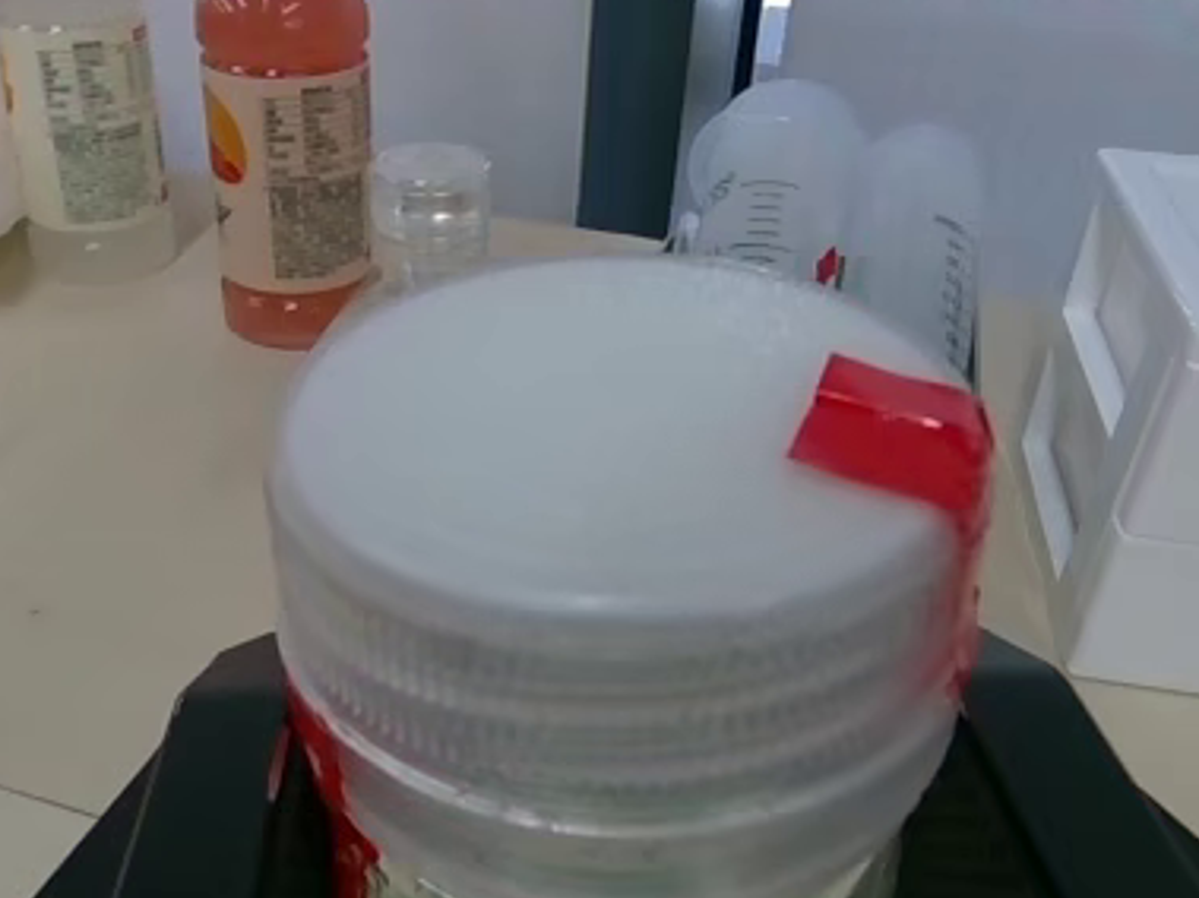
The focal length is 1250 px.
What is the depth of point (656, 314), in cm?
7.7
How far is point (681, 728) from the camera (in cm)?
5.6
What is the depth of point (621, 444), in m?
0.065
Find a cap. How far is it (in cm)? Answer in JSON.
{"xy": [631, 558], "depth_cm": 5.6}
